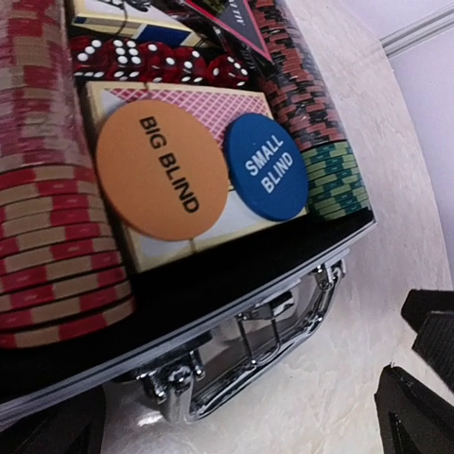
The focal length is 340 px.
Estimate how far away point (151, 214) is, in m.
0.096
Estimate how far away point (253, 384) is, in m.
0.142
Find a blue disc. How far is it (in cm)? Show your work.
Position in the image: (268, 174)
Edge pixels: (240, 116), (291, 218)
Span in pixels = √((291 − 240)² + (218 − 116)²) = 114 px
Physical span ≈ 4.7 cm
Depth = focal length × physical span ÷ span in pixels = 340 × 4.7 ÷ 114 = 14.0 cm
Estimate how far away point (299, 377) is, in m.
0.163
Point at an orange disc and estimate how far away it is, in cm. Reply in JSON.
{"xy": [161, 161], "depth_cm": 10.2}
